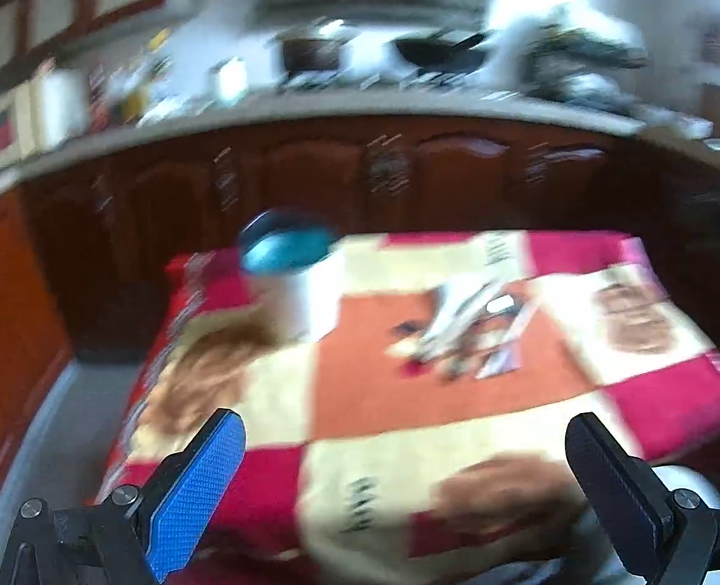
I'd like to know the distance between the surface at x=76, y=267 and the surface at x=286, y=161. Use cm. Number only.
77.8
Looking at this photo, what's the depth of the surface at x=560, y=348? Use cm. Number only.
45.0
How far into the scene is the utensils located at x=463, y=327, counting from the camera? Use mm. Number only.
501
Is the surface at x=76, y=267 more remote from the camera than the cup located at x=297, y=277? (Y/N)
Y
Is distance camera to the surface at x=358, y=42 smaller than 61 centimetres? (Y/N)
N
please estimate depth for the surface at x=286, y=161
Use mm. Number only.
933
